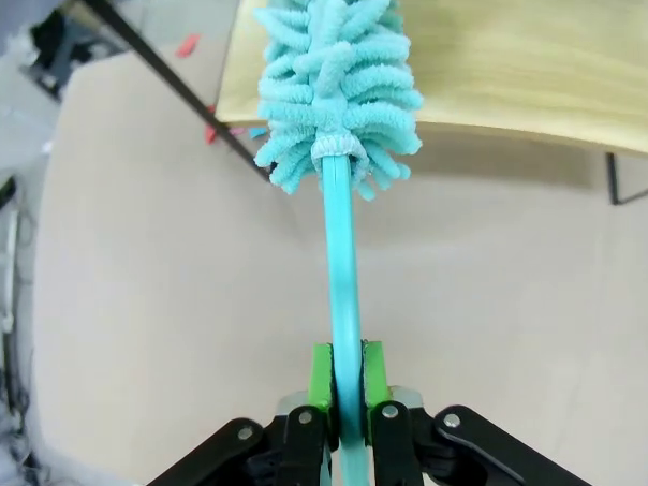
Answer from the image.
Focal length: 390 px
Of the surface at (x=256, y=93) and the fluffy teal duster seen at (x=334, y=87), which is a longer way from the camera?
surface at (x=256, y=93)
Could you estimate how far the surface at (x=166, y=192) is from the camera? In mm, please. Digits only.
448
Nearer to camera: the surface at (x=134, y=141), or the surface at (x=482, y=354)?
surface at (x=482, y=354)
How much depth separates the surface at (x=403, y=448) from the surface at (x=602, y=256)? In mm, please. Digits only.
276
